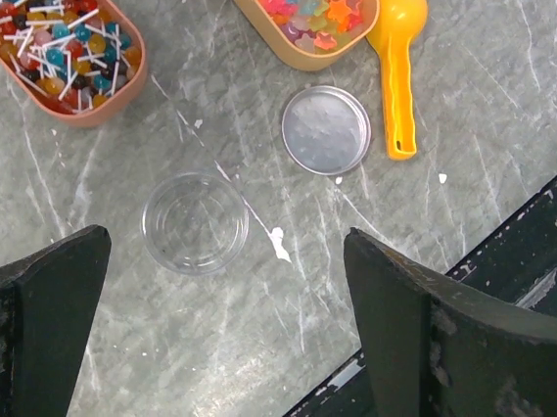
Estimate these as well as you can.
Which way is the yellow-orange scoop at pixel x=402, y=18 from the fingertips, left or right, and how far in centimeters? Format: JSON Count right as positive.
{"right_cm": 15.2}
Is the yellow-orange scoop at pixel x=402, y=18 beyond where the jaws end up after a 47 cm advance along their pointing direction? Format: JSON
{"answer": false}
